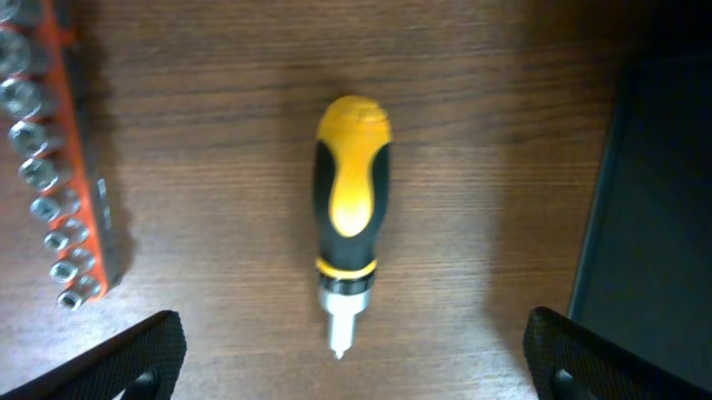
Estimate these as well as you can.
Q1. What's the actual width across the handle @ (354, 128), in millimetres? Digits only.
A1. 26

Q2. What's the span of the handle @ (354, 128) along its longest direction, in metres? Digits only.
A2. 0.068

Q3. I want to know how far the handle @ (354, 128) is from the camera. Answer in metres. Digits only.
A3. 0.119

